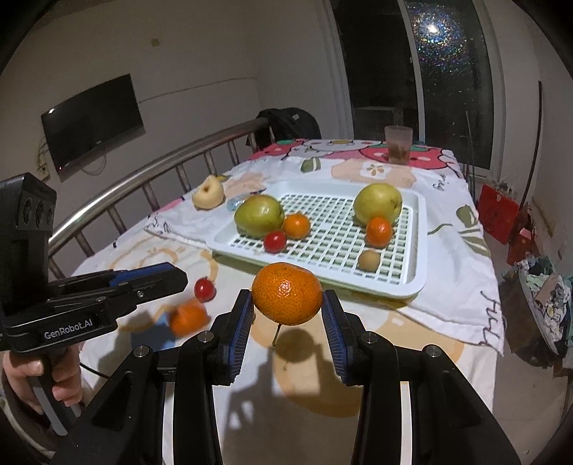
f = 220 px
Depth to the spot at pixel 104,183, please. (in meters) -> 1.17
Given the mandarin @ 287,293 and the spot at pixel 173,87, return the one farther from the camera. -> spot at pixel 173,87
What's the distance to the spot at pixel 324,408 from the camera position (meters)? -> 0.15
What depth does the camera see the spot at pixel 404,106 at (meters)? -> 1.54
